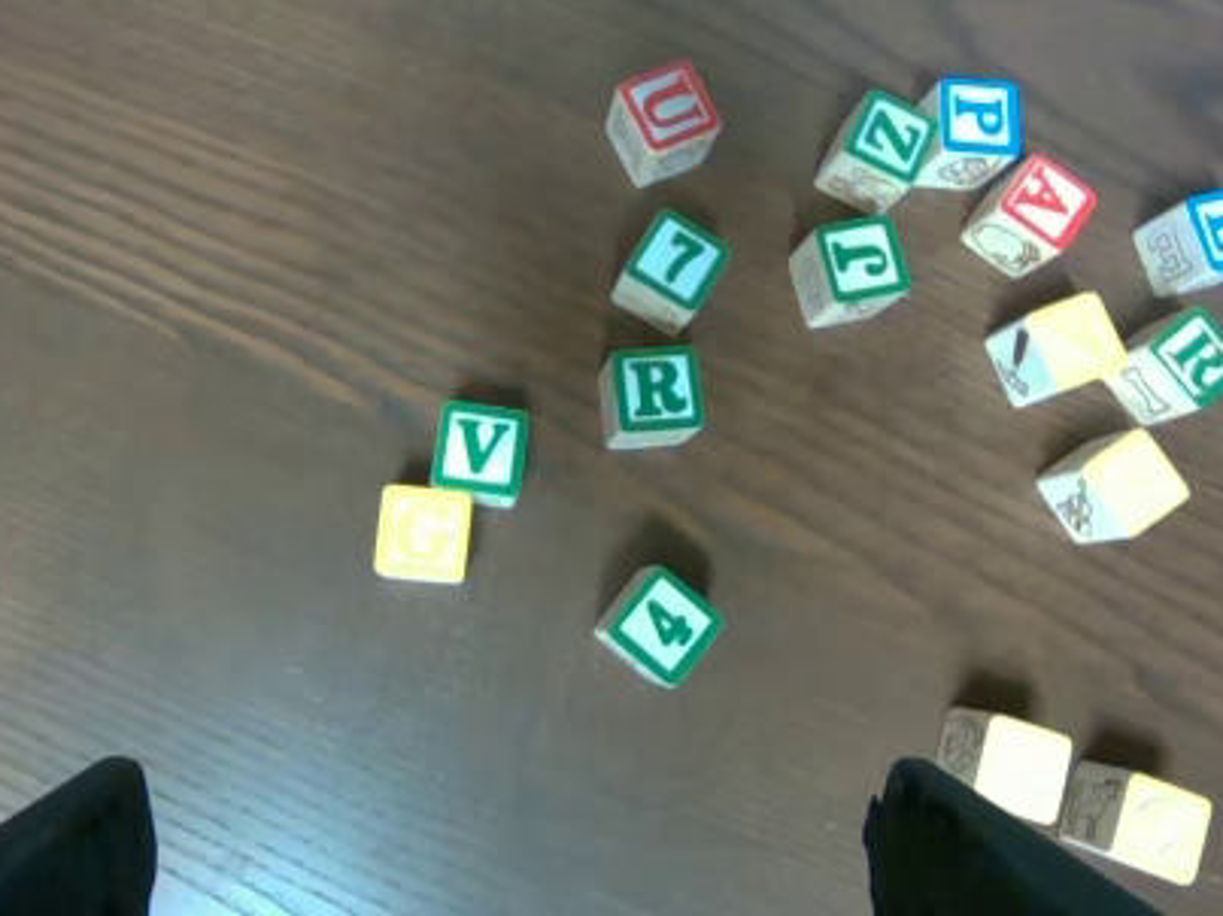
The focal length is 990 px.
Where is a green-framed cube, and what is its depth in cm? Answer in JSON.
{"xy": [481, 432], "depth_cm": 33.7}
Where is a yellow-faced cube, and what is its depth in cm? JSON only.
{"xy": [426, 514], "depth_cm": 33.2}
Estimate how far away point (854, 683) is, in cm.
36.1
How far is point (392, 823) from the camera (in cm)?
34.5
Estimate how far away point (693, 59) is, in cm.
39.8
